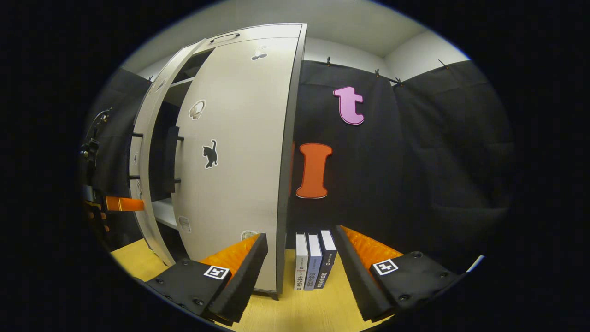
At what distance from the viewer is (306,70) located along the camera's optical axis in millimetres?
783

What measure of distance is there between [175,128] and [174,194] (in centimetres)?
16.0

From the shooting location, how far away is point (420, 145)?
612 millimetres

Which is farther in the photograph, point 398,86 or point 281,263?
point 398,86

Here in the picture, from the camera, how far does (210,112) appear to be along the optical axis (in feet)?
0.768

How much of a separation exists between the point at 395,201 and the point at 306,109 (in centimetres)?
84.9

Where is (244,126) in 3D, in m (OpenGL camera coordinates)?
(-0.090, 0.087, -0.238)

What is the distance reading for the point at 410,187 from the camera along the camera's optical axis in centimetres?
66.7

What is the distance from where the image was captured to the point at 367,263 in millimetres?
70

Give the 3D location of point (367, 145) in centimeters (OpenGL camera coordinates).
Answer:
(41.8, 16.3, -77.6)

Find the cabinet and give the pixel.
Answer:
(258, 34)

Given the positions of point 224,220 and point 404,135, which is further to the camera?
point 404,135

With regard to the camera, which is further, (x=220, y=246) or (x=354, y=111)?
(x=354, y=111)

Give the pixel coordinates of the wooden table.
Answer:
(295, 315)

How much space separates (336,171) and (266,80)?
2.151ft

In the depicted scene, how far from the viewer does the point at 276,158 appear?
24.2 cm

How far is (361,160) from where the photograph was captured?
780 mm

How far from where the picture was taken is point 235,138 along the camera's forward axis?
239mm

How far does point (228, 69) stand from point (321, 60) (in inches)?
35.80
